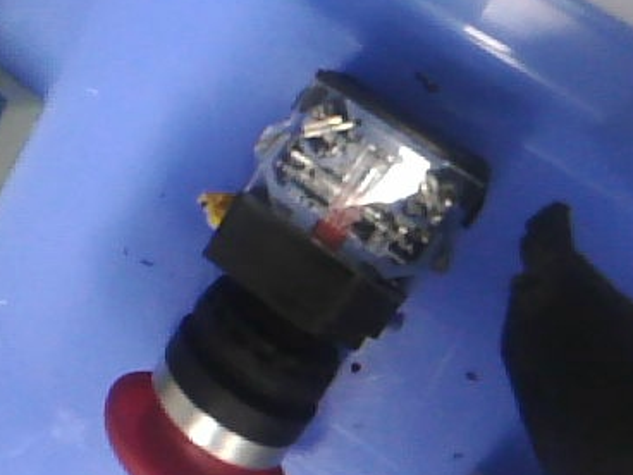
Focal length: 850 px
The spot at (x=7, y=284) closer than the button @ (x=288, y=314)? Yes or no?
no

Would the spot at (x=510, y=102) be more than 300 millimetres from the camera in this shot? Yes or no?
no

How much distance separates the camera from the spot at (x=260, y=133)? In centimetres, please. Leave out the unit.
16.0

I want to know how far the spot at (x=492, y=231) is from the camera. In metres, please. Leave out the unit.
0.155

